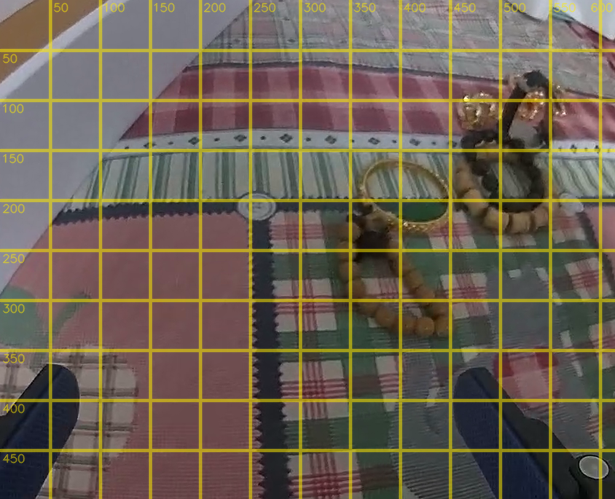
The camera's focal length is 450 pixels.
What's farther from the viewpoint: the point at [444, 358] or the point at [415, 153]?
the point at [415, 153]
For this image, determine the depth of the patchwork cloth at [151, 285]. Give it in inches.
9.2 inches
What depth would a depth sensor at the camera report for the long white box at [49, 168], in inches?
9.2 inches
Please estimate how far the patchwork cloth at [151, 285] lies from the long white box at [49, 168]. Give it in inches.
3.8 inches
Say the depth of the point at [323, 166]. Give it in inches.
11.8 inches
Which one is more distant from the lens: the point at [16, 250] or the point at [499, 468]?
the point at [16, 250]
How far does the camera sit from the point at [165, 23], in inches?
11.7 inches
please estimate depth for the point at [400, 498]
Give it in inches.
7.0 inches
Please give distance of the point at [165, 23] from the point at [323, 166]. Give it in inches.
6.5 inches
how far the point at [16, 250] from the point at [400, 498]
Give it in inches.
9.6 inches
